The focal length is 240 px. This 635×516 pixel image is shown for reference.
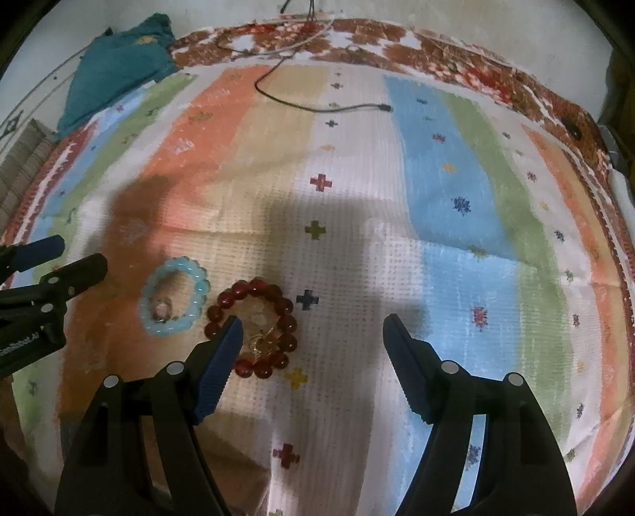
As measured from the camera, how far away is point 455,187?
0.731 feet

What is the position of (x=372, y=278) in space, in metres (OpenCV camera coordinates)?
(0.040, 0.014, 0.176)

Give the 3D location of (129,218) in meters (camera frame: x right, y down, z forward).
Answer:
(-0.201, -0.044, 0.202)

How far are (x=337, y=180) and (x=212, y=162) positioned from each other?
0.139m

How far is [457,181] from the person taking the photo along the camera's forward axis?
0.745ft

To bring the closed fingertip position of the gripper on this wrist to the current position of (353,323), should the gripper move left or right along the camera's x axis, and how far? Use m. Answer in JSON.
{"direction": "right", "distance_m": 0.024}

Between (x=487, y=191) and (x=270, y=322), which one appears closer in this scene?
(x=270, y=322)

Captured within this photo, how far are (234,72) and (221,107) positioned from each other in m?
0.153

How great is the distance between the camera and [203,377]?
0.225 feet

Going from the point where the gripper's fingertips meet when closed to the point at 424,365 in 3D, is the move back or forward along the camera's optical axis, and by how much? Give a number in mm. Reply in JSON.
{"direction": "back", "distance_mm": 55}

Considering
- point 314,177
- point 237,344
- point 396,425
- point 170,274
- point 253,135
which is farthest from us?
point 253,135

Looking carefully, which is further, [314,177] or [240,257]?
[314,177]

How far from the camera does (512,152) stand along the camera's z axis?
0.925 feet

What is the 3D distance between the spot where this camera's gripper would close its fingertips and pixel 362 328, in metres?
0.046

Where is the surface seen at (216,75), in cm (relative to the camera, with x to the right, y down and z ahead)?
(-20.1, -36.7, 35.3)

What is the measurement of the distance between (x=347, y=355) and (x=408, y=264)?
8.0cm

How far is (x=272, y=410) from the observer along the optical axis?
138 mm

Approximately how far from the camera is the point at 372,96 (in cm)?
30.7

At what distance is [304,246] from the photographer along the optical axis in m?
0.190

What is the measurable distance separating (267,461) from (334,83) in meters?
0.474

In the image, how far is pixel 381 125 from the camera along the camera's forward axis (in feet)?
0.882

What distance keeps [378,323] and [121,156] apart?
15.58 inches

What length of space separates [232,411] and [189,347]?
5.6 centimetres

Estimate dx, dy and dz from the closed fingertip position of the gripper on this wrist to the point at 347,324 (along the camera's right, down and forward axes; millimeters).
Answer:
(20, 8, 34)

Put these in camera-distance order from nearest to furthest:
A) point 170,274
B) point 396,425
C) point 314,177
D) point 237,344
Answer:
1. point 237,344
2. point 396,425
3. point 170,274
4. point 314,177

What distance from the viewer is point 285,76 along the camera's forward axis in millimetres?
334

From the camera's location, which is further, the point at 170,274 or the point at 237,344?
the point at 170,274
